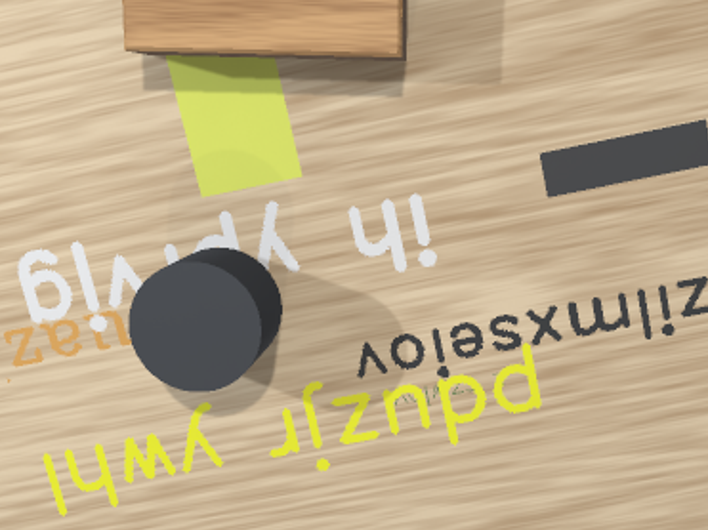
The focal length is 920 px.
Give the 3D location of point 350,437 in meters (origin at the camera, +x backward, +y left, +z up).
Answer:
(-0.242, 0.001, -0.046)

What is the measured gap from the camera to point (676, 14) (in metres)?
0.215

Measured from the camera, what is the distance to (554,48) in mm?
220

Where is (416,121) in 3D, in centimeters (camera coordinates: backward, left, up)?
(-22.7, -1.6, 3.5)

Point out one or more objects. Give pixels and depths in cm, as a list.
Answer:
- block (266,2): 21.0 cm
- cap (205,319): 21.7 cm

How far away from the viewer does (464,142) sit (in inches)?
8.90

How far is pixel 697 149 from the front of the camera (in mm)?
219

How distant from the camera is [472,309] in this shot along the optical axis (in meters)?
0.233

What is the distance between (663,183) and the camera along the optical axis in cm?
22.1

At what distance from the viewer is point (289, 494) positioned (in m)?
0.247

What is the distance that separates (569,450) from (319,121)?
106mm

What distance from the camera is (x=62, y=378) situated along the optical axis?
25.0cm
